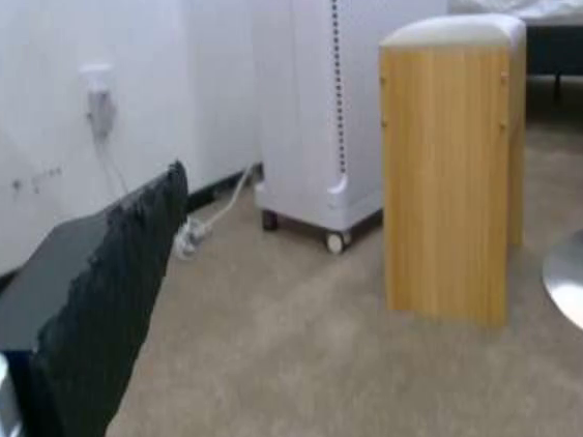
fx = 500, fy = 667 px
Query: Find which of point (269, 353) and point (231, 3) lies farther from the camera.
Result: Point (231, 3) is farther.
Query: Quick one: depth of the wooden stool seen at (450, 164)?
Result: That's 34.1 inches.
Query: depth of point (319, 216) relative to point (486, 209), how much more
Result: by 15.3 inches
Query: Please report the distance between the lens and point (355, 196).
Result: Somewhere near 47.8 inches.
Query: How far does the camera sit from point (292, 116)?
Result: 48.4 inches or so.
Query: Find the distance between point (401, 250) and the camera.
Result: 37.7 inches, roughly.
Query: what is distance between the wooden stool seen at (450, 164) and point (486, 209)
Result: Roughly 3.4 inches in a straight line.
